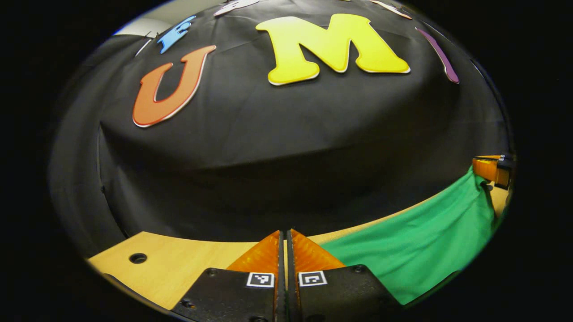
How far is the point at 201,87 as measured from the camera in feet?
0.721

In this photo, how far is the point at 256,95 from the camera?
222mm

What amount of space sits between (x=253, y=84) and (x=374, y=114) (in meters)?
0.230

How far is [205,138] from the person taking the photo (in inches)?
8.94

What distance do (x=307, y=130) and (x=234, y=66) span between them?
0.218 metres

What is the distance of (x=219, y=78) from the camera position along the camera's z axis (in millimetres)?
218

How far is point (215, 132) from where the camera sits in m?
0.226

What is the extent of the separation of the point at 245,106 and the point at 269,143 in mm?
88

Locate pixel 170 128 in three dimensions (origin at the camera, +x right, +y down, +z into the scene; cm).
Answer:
(-24.6, -8.5, 22.3)

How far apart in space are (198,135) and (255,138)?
114 millimetres

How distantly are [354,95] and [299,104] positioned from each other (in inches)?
4.28

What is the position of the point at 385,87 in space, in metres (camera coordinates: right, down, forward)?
(0.201, -0.174, 0.200)

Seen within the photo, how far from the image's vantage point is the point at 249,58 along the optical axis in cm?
21.7

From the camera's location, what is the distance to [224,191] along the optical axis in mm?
244

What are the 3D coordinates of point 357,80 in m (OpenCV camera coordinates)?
(0.139, -0.184, 0.211)

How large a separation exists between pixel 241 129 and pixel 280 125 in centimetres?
6.5

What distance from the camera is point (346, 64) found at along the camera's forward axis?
20.9 centimetres

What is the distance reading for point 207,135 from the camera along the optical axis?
0.227 meters
